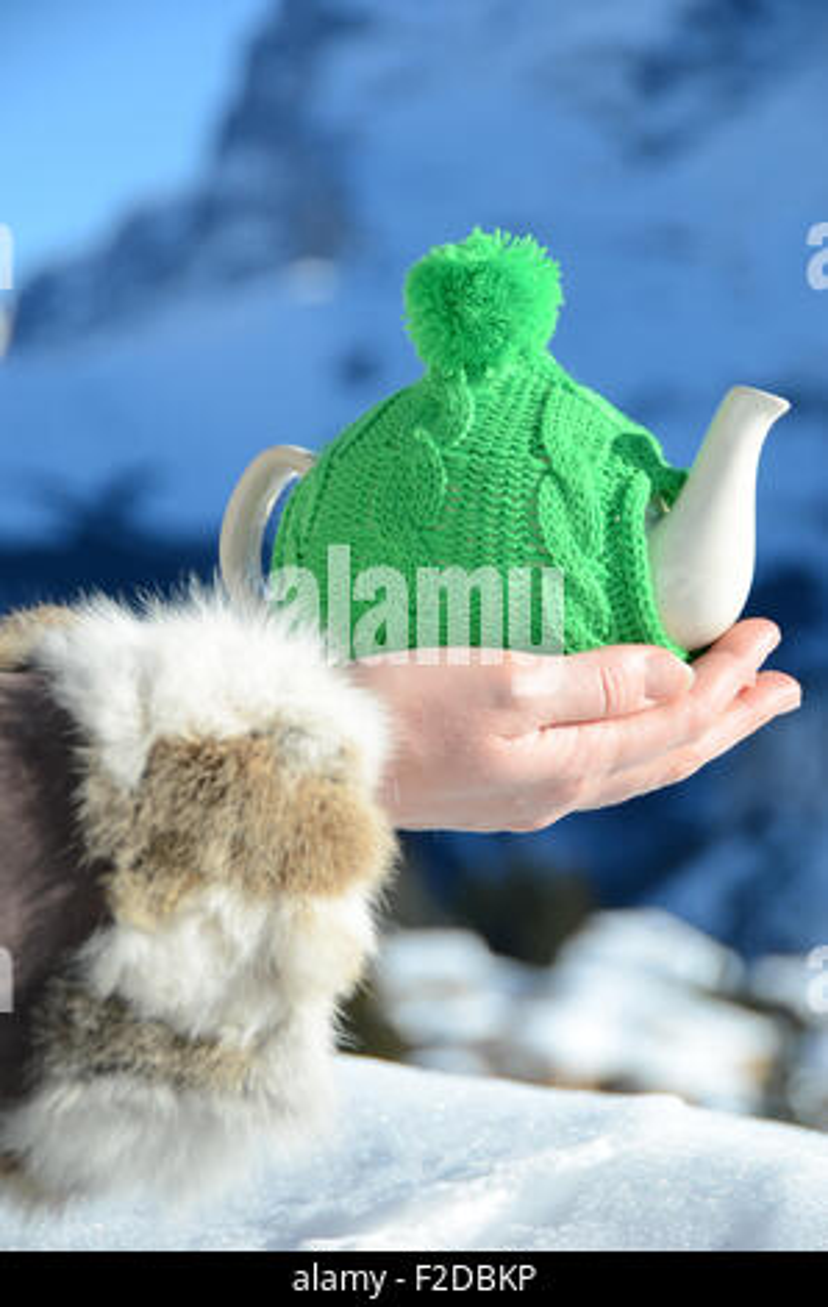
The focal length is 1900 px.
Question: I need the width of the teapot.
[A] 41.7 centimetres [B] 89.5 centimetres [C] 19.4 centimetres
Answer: C

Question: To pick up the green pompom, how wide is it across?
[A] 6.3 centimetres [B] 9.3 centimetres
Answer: A

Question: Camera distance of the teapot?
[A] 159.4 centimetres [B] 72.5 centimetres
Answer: B

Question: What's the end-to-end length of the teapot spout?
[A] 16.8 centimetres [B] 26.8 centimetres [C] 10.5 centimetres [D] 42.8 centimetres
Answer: C

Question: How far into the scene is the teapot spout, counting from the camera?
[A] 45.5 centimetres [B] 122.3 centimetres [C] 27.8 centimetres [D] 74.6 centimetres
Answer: D

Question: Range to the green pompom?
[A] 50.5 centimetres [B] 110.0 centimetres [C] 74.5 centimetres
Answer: C

